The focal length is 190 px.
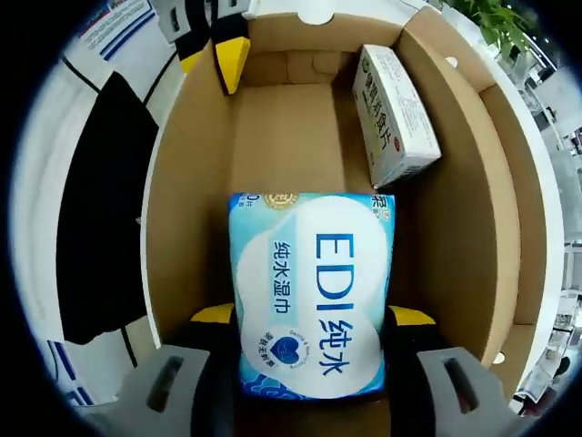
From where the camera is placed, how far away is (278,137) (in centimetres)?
15.5

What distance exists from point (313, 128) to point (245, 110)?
0.230 feet

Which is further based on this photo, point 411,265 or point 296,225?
point 411,265

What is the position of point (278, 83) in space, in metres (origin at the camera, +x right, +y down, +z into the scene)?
(-0.029, -0.147, 0.162)

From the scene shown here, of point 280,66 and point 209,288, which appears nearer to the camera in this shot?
point 209,288

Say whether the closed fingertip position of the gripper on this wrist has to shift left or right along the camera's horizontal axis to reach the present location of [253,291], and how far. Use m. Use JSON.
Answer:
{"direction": "left", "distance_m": 0.036}

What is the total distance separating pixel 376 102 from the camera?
116 mm

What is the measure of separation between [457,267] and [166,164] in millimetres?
163

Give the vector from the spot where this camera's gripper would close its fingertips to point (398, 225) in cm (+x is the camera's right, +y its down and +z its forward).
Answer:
(6.5, -5.4, 1.8)

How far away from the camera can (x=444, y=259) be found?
0.327ft

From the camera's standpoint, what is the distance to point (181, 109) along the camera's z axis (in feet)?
0.231

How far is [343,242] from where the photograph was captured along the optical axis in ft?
0.291

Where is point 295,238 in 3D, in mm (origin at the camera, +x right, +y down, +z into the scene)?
(-5, 7, 88)

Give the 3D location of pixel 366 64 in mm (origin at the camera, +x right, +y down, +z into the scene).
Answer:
(50, -132, 113)

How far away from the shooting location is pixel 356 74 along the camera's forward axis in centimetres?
13.9

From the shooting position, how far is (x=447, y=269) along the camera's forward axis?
9.5cm

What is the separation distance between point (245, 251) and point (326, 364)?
71 mm

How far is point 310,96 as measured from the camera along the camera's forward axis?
163 millimetres

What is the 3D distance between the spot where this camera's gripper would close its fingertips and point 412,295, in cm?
7.7

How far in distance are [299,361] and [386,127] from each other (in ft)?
0.485

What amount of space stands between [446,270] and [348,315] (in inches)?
2.86

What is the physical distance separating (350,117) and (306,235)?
13.6 centimetres

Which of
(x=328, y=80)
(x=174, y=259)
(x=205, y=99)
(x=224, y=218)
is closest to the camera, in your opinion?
(x=174, y=259)

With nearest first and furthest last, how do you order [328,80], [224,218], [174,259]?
[174,259], [224,218], [328,80]

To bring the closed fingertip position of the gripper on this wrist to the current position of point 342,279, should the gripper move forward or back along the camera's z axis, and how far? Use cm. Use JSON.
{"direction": "back", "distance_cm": 4.2}

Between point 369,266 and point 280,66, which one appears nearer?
point 369,266

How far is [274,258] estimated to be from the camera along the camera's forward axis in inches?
3.41
